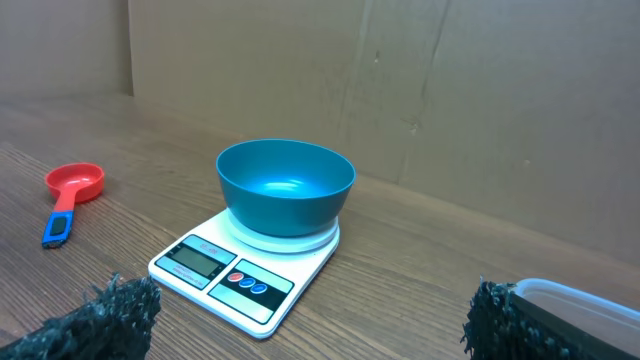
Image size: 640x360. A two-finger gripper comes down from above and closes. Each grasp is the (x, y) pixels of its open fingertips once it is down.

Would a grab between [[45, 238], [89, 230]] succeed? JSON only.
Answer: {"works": false, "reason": "off_balance"}

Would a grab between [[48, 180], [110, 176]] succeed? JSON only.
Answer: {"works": false, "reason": "slips"}

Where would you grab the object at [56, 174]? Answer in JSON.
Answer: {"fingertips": [[48, 211], [88, 205]]}

